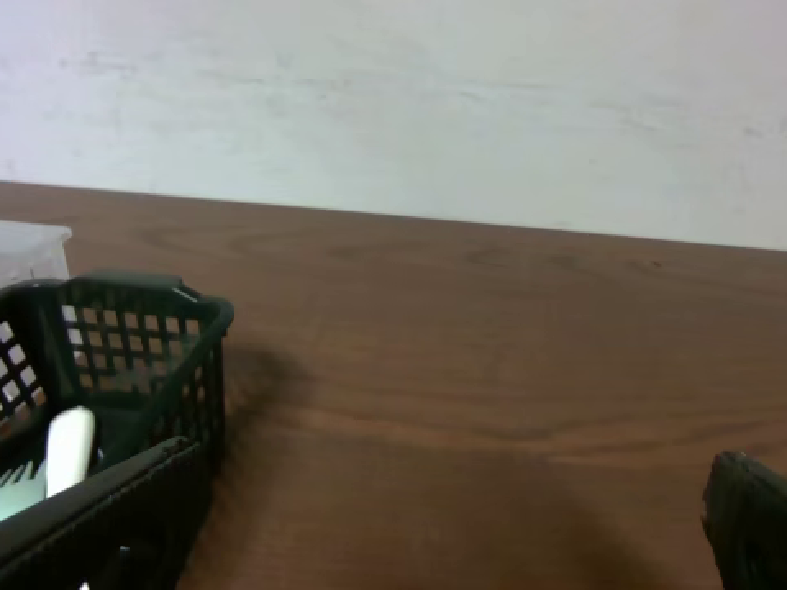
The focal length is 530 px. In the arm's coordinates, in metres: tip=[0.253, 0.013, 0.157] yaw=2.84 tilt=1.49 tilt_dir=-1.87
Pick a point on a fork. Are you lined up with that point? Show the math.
Fork: pixel (18, 490)
Going straight down, the gripper lands: below the image
Gap right in the image ~ -0.212 m
Gap up in the image ~ 0.111 m
Image right, in the arm's axes = (cos(yaw), sin(yaw)) = (cos(2.84), sin(2.84)) = (-0.955, 0.297)
Image up, in the arm's axes = (-sin(yaw), cos(yaw)) = (-0.297, -0.955)
Move = gap right * image right + gap up * image up = -0.212 * (-0.955, 0.297) + 0.111 * (-0.297, -0.955) = (0.169, -0.169) m
Target = tip + move = (0.253, 0.013) + (0.169, -0.169) = (0.422, -0.156) m
Length of the move = sqrt(0.169**2 + (-0.169)**2) = 0.239 m
Lined up (within 0.02 m)? 0.239 >= 0.02, so no
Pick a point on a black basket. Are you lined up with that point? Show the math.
Black basket: pixel (99, 341)
Going straight down, the gripper lands: below the image
Gap right in the image ~ -0.209 m
Gap up in the image ~ 0.191 m
Image right, in the arm's axes = (cos(yaw), sin(yaw)) = (cos(2.84), sin(2.84)) = (-0.955, 0.297)
Image up, in the arm's axes = (-sin(yaw), cos(yaw)) = (-0.297, -0.955)
Move = gap right * image right + gap up * image up = -0.209 * (-0.955, 0.297) + 0.191 * (-0.297, -0.955) = (0.143, -0.244) m
Target = tip + move = (0.253, 0.013) + (0.143, -0.244) = (0.396, -0.231) m
Length of the move = sqrt(0.143**2 + (-0.244)**2) = 0.283 m
Lined up (within 0.02 m)? 0.283 >= 0.02, so no
